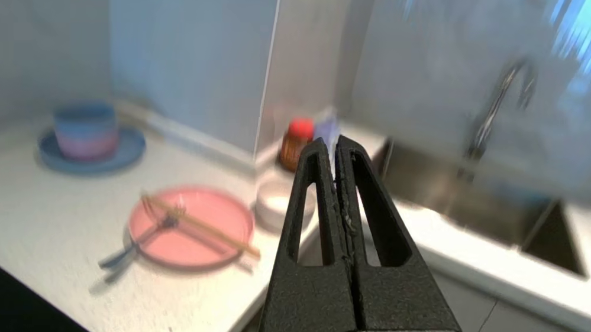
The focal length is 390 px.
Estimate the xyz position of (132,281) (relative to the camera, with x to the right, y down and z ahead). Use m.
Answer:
(-0.236, 0.167, 0.547)

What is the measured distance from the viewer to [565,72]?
1.065 m

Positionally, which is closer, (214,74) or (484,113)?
(214,74)

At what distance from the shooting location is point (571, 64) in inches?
41.37

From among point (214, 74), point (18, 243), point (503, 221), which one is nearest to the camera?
point (18, 243)

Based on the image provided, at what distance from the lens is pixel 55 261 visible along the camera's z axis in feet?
1.827

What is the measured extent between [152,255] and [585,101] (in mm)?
1195

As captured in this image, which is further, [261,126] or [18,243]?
[261,126]

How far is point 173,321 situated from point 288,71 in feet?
1.765

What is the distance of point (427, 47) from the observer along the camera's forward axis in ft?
3.972

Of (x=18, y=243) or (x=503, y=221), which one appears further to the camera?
(x=503, y=221)

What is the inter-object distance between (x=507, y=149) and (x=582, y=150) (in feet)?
0.654

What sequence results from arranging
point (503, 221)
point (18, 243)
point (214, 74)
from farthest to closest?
point (503, 221) > point (214, 74) > point (18, 243)

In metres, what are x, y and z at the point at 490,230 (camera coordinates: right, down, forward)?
(0.621, 0.208, 1.213)

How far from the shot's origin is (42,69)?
2.661 ft

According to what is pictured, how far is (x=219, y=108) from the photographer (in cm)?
83.4

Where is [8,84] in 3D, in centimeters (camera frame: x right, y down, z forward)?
(-58.0, -16.4, 76.3)

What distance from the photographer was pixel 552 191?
1078 mm

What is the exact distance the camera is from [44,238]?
593mm

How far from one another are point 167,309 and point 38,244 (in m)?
0.240

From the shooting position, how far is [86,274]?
21.46 inches

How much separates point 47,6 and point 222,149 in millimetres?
456

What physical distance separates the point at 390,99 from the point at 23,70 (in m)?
1.049
